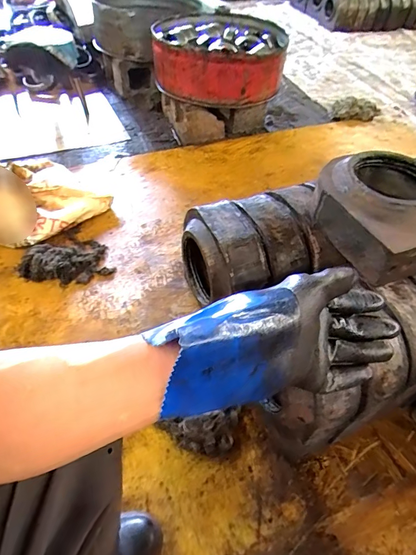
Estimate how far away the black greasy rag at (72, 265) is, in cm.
113.3
